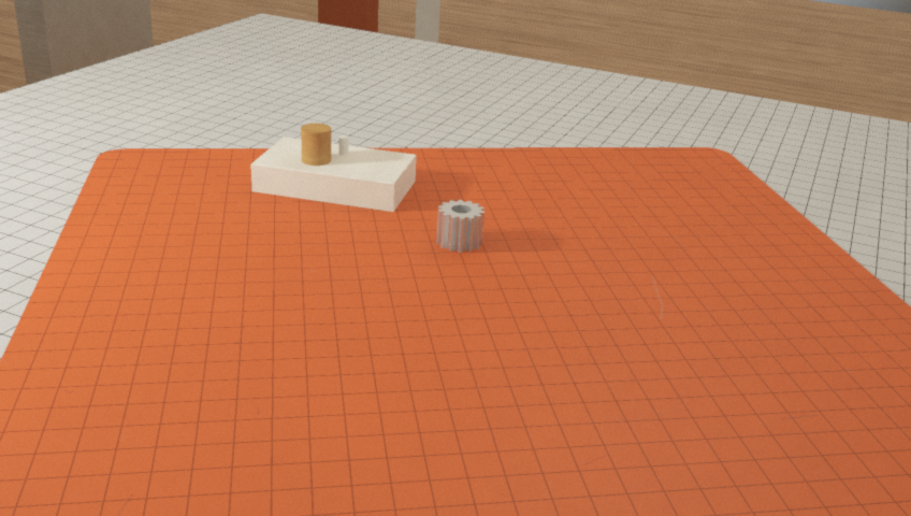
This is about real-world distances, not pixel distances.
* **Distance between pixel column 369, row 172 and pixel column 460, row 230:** 87 mm
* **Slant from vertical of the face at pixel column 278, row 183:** 0 deg
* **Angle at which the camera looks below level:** 27 deg
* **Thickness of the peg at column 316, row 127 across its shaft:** 18 mm
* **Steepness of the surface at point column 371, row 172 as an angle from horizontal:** 0 deg
